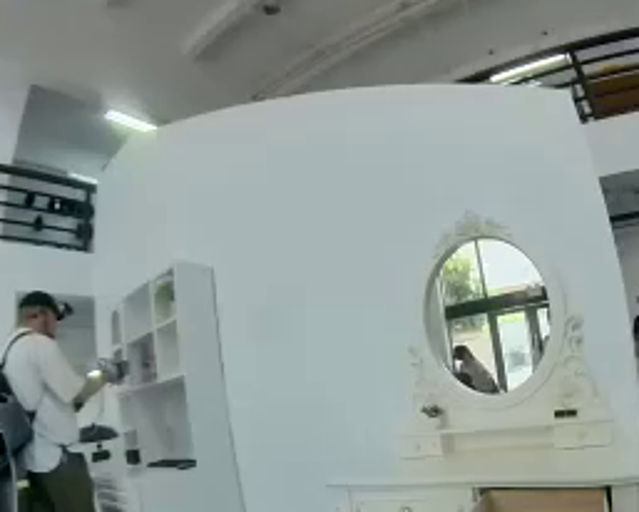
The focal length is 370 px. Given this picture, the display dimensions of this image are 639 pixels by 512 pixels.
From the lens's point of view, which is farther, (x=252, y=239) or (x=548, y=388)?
(x=252, y=239)

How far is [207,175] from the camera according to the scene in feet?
8.123

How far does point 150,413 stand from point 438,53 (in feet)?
16.934

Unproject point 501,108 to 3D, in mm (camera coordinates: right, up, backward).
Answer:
(674, 617, -1412)

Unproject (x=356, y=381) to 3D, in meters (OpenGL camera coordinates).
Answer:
(0.147, -0.510, -1.482)

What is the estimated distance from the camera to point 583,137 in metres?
1.194

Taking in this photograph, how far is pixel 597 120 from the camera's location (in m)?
2.433

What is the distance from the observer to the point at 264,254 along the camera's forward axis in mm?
1999

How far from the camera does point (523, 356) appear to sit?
1.117 meters

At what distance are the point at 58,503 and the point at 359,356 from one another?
5.432 ft

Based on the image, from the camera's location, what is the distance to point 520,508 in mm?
684

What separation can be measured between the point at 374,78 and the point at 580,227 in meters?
4.767

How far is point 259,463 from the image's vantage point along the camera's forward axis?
5.751 feet

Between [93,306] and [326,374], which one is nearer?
[326,374]

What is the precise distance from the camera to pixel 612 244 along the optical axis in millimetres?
1032

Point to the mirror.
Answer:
(488, 316)

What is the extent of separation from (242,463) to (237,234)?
1.263m

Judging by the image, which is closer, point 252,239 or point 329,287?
point 329,287
